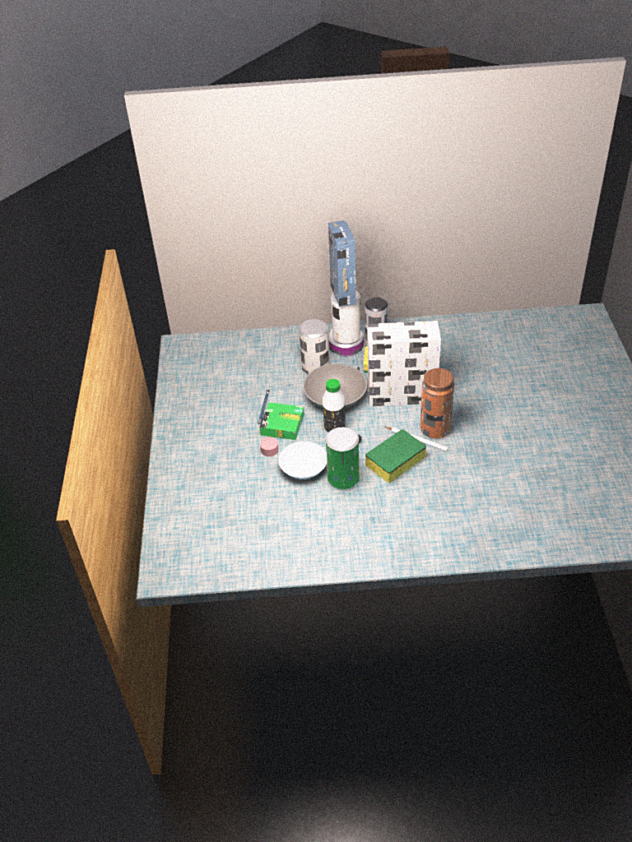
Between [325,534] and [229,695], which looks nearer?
[325,534]

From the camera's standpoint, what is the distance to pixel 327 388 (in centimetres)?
190.0

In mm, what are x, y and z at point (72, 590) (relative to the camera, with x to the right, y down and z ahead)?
(-686, 480, 2578)

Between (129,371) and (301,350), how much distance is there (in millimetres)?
418

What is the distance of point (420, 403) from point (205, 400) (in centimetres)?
48.8

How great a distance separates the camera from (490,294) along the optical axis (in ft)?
8.202

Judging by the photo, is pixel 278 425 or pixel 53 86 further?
pixel 53 86

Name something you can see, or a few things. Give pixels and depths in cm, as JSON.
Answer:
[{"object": "sponge", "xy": [395, 455], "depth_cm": 188.9}, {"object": "cap", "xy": [269, 446], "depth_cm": 194.3}]

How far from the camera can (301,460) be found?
1.936 metres

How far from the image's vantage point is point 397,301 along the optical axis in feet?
8.188

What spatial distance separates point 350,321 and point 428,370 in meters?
0.240

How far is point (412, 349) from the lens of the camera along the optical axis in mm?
1936

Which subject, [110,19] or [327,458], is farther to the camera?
[110,19]

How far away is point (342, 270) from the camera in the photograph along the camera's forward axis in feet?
6.538

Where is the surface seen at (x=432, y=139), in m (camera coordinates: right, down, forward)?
(0.276, -0.669, 2.169)

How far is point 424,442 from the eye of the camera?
195.8cm

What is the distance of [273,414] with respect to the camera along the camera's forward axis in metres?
2.008

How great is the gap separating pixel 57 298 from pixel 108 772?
6.547ft
